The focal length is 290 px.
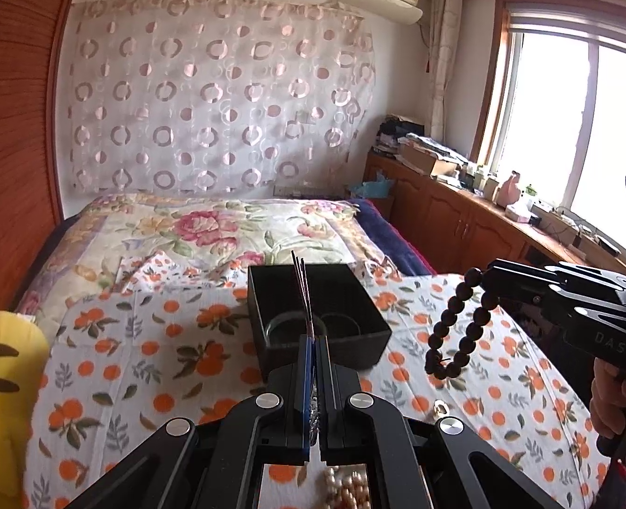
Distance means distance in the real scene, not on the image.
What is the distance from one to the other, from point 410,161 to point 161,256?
1716mm

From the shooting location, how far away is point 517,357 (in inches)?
13.09

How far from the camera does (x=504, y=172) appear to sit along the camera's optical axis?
66.21 inches

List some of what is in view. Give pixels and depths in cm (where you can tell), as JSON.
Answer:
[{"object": "pearl necklace", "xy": [346, 501]}, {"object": "black open box", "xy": [318, 311]}, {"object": "wooden cabinet", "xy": [468, 220], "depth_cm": 143.6}]

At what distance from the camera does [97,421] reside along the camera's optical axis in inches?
6.79

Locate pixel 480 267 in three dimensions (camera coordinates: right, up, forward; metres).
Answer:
(0.908, -0.059, 1.374)

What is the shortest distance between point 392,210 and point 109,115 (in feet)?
7.164

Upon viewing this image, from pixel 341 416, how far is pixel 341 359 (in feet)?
0.664

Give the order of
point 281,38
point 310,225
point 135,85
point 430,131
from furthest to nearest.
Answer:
point 430,131 > point 281,38 > point 135,85 > point 310,225

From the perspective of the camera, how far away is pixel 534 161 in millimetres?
1419

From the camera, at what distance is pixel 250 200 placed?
4.508ft

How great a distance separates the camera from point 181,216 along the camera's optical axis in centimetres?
115.3

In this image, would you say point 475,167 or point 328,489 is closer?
point 328,489

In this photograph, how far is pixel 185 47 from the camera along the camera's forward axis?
55.67 inches

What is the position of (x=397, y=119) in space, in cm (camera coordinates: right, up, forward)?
(66.9, 107.9, 203.5)

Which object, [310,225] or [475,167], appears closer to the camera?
[310,225]

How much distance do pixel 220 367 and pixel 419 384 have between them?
0.714ft

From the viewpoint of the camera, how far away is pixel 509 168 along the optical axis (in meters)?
1.629
